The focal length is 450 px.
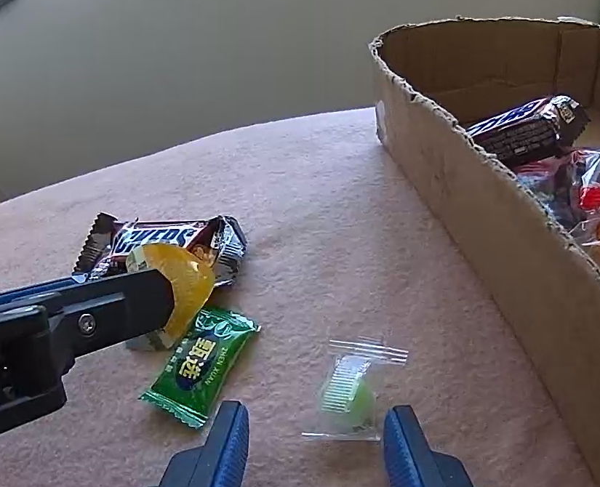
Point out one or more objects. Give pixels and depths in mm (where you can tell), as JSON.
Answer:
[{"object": "small clear-wrapped green candy", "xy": [345, 392]}, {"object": "cardboard box", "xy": [540, 279], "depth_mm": 104}]

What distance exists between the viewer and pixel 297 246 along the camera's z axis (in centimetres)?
18.7

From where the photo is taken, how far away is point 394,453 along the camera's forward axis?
0.321ft

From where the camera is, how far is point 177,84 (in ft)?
2.019

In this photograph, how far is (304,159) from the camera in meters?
0.232

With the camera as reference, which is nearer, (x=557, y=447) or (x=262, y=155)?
(x=557, y=447)

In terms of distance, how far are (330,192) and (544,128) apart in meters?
0.101

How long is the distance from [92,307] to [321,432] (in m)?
0.075

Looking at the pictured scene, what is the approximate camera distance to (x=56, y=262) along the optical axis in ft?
0.682

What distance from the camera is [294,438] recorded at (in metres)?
0.125

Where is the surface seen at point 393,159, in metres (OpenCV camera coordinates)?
(0.046, -0.043, 0.219)

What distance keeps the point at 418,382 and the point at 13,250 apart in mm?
229

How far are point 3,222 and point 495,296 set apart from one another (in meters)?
0.287

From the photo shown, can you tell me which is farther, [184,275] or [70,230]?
[70,230]

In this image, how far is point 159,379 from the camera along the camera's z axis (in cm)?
14.4

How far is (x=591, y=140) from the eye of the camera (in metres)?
0.213

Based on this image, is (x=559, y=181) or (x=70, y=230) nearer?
(x=559, y=181)

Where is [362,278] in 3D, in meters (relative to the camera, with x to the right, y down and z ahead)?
(0.024, 0.013, 0.168)
